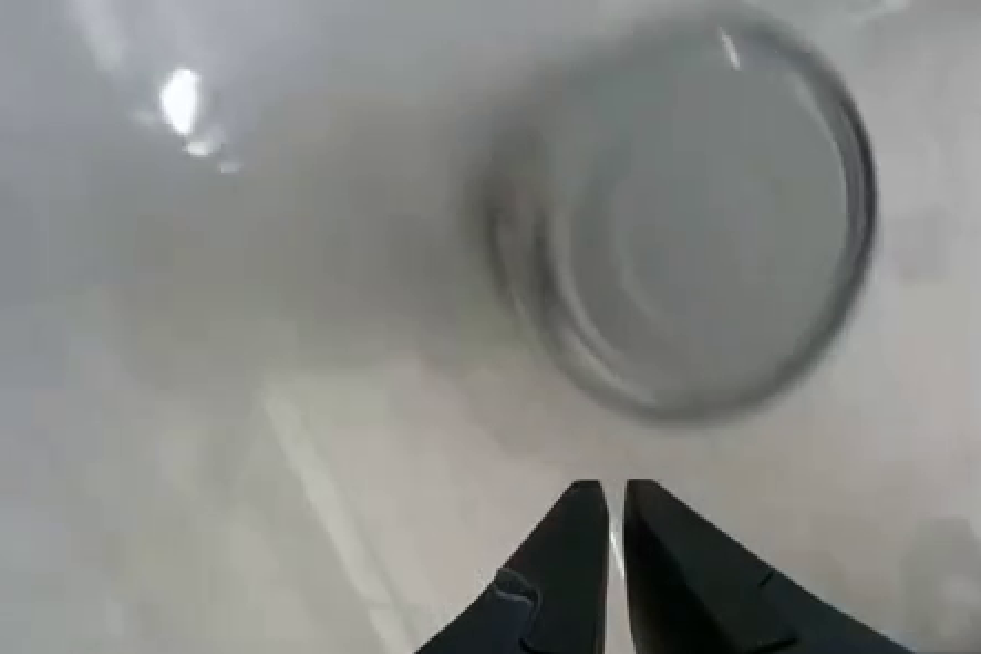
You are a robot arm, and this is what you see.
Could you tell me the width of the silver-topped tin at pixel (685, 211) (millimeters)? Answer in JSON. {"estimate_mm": 102}
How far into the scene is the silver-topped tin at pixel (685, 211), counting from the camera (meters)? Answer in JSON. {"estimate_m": 0.186}
